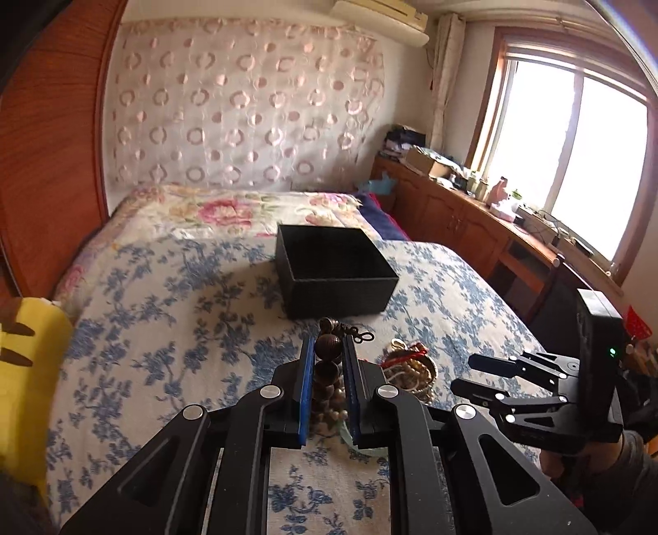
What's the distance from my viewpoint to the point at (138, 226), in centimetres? About 80.0 cm from the camera.
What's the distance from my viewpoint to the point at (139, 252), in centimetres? About 31.7 cm from the camera.
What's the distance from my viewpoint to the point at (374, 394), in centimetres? About 7.1 cm from the camera.
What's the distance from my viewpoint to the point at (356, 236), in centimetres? About 38.2 cm from the camera.
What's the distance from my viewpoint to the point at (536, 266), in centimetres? About 100.6 cm from the camera.
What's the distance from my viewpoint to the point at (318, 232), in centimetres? About 36.5 cm from the camera.
